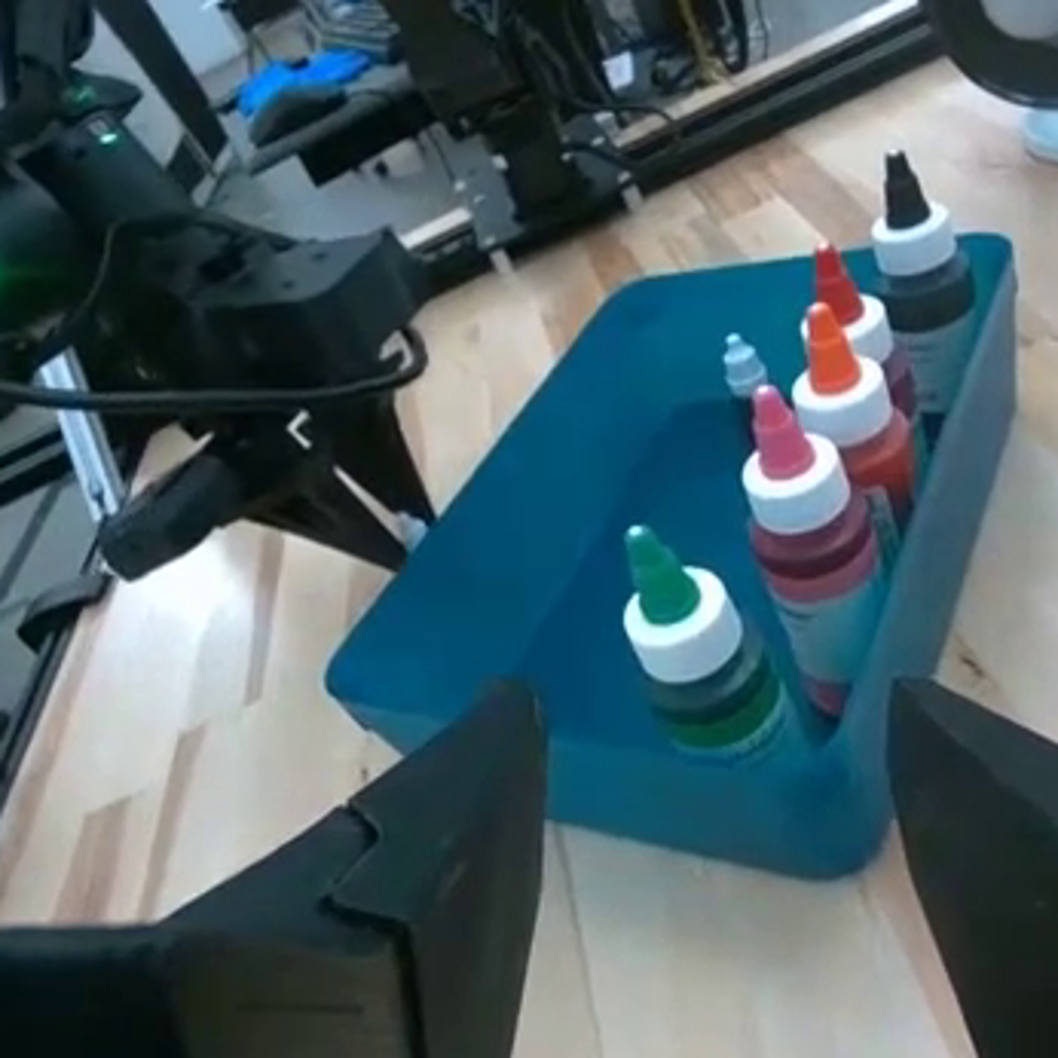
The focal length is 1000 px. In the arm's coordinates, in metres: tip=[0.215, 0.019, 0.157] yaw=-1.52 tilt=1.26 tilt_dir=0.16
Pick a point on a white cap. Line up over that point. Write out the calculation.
White cap: at (695, 662)
Spot straight below the gripper: below the picture
Error right in the picture ≈ -0.025 m
Error up in the picture ≈ 0.098 m
Picture right, in the arm's axes = (cos(yaw), sin(yaw)) = (cos(-1.52), sin(-1.52)) = (0.051, -0.999)
Picture up, in the arm's axes = (-sin(yaw), cos(yaw)) = (0.999, 0.051)
Move = error right * picture right + error up * picture up = -0.025 * (0.051, -0.999) + 0.098 * (0.999, 0.051) = (0.097, 0.030) m
Target = tip + move = (0.215, 0.019) + (0.097, 0.030) = (0.312, 0.049) m
Distance to move = sqrt(0.097^2 + 0.030^2) = 0.102 m
Lined up to begin with (within 0.02 m)? 0.102 >= 0.02, so no
